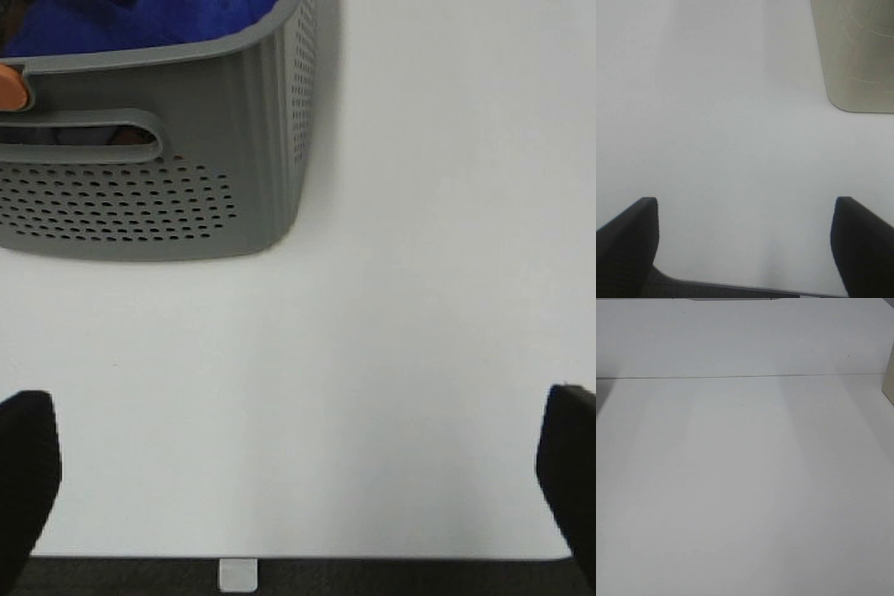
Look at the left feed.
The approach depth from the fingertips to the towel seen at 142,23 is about 38.9 cm.
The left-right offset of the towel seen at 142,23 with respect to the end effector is 11.0 cm to the left.
